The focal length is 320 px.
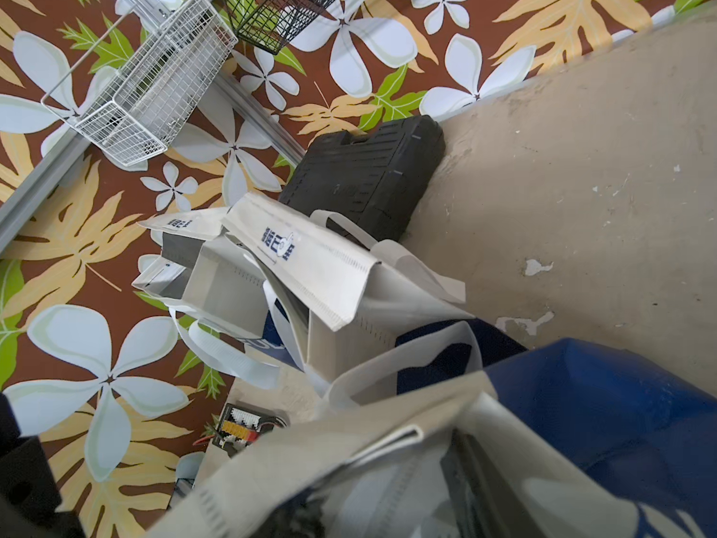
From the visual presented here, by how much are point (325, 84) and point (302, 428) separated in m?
0.74

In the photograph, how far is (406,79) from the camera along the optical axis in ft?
2.06

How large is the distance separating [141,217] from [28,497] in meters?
0.60

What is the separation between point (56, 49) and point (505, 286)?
2.524ft

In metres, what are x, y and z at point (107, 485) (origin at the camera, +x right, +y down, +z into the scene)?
(-0.413, 0.335, 0.551)

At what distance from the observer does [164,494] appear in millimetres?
610

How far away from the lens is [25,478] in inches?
4.69

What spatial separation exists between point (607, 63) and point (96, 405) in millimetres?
921

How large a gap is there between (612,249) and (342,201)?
0.39 m

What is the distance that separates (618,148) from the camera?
37.3cm

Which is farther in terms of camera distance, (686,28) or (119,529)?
(119,529)

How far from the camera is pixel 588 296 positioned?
1.057 ft

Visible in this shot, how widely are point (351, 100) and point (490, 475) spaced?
0.74 metres

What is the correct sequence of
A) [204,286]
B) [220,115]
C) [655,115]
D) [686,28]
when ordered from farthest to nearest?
[220,115] → [686,28] → [655,115] → [204,286]

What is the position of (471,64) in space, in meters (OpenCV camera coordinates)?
(0.202, -0.338, 0.567)

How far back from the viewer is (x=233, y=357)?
33.8 cm

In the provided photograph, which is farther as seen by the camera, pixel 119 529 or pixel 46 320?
pixel 119 529

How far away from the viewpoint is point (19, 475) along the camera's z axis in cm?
11.8

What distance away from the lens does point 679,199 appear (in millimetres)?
308

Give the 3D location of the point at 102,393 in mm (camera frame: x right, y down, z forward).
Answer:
(-425, 194, 557)

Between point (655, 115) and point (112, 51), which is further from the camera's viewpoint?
point (112, 51)

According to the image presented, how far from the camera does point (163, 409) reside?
0.62 meters

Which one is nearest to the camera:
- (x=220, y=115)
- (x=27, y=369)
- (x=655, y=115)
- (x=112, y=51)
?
(x=655, y=115)
